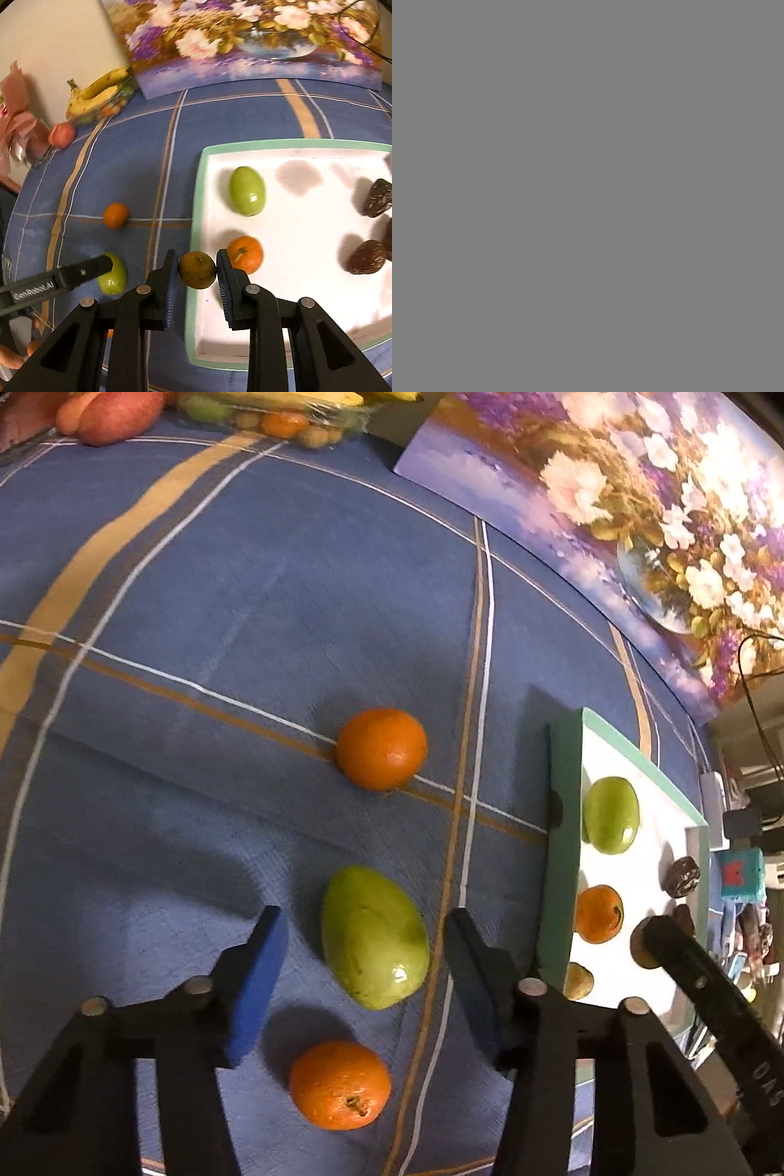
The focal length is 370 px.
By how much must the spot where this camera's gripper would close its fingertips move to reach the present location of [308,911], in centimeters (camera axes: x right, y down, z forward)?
(-2.2, 0.3, 0.8)

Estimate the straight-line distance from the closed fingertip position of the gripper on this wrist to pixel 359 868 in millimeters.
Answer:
16

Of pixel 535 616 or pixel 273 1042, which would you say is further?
pixel 535 616

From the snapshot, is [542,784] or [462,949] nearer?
[462,949]

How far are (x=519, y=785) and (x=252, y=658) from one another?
0.16 m

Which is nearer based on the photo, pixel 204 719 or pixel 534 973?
pixel 204 719

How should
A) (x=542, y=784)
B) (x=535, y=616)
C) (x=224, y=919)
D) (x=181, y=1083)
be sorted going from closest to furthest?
1. (x=181, y=1083)
2. (x=224, y=919)
3. (x=542, y=784)
4. (x=535, y=616)

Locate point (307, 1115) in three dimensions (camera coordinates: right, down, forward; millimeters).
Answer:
(-28, 118, 90)

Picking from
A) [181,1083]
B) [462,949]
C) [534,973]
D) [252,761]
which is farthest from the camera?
[534,973]

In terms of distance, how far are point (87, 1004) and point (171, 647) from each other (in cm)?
14.0

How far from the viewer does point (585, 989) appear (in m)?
0.17

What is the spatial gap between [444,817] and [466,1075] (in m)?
0.14

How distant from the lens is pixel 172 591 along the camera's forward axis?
138 mm

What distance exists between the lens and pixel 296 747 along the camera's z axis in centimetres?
14.9

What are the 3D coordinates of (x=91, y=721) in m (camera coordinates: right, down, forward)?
(-0.119, -0.028, 0.110)

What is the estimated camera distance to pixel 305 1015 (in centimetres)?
12.2

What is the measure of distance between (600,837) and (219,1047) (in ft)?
0.74

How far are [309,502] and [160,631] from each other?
0.14m

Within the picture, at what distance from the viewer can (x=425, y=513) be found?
0.803 feet

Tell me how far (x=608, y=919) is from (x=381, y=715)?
0.17 metres

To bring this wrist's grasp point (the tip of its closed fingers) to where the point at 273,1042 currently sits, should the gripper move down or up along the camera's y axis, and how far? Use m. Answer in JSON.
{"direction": "down", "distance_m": 0.054}

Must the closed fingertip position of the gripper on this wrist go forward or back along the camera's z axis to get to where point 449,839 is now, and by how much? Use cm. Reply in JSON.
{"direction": "forward", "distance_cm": 4.6}

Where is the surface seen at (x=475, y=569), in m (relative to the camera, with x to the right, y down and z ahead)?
(0.066, -0.166, 0.245)

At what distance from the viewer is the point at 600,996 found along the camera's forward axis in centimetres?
20.2

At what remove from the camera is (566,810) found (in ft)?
0.64

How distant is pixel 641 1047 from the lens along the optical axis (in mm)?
50

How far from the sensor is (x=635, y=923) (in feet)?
0.78
